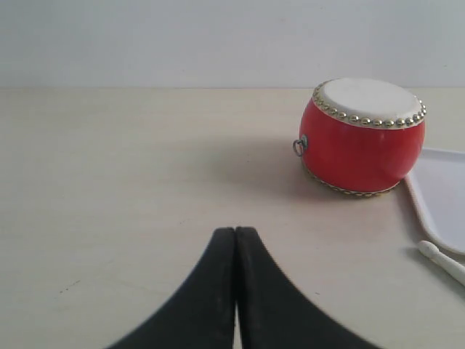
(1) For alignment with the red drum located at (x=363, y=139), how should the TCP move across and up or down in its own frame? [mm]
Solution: The gripper should go 135 mm right and 40 mm down.
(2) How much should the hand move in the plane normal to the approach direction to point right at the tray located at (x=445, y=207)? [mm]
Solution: To center the tray located at (x=445, y=207) on the tool axis, the gripper moves 240 mm right and 124 mm down.
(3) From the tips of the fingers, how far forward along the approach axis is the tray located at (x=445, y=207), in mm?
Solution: 263 mm more.
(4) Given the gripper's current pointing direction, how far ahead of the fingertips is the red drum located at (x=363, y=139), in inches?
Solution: Estimated 10.0 in.
